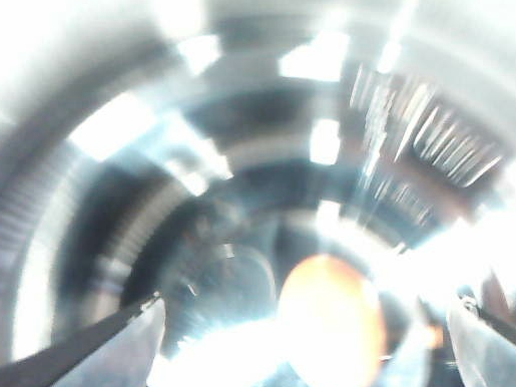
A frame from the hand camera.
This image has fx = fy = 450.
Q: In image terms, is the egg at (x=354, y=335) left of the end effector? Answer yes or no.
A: no
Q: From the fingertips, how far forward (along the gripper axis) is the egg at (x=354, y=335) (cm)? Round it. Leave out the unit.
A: 8
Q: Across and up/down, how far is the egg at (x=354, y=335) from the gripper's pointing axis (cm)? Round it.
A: right 2, down 7
